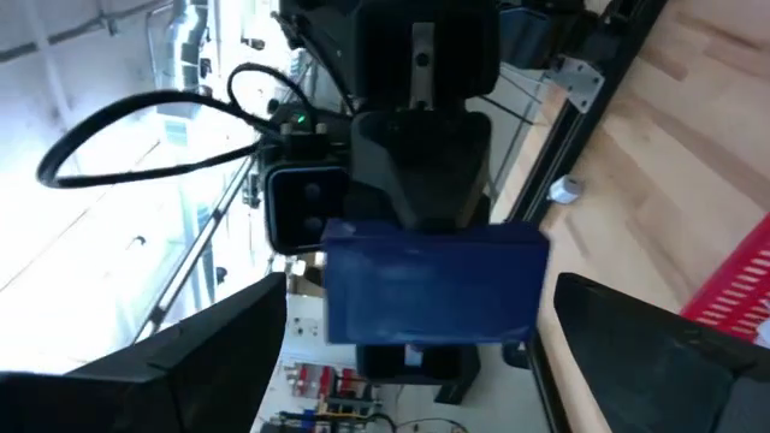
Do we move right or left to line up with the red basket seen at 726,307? right
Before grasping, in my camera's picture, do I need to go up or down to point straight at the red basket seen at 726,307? down
